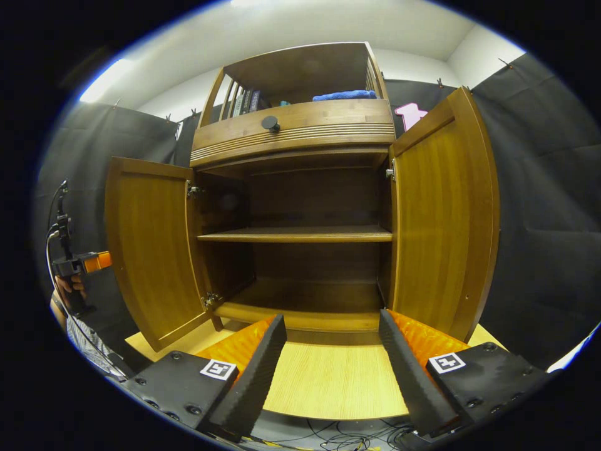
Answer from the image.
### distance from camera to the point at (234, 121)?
About 47.6 cm

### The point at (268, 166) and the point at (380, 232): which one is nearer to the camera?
The point at (380, 232)

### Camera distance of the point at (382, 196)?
About 56.5 cm

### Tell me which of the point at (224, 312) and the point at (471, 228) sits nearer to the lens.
The point at (471, 228)

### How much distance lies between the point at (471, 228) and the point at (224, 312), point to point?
About 68.5 cm

